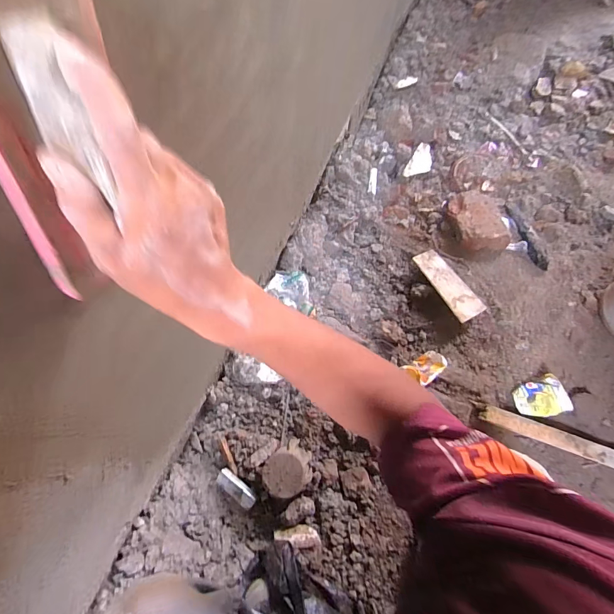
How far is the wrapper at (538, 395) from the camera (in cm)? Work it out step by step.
Edge pixels: (516, 409), (565, 389)
Actual size ~ 10.3 cm
Size in the image = sqrt((565 - 516)**2 + (409 - 389)**2) = 53 px
Focal length ~ 370 px
Depth = focal length * actual size / size in the image = 370 * 10.3 / 53 = 71.9 cm
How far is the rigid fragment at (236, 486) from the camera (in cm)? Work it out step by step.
Edge pixels: (218, 473), (254, 504)
Actual size ~ 8.9 cm
Size in the image = sqrt((254 - 218)**2 + (504 - 473)**2) = 48 px
Depth = focal length * actual size / size in the image = 370 * 8.9 / 48 = 68.6 cm
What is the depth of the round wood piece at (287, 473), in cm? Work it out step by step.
Edge pixels: (291, 438), (291, 498)
Actual size ~ 11.2 cm
Size in the image = 498 - 438 = 60 px
Depth = focal length * actual size / size in the image = 370 * 11.2 / 60 = 69.1 cm
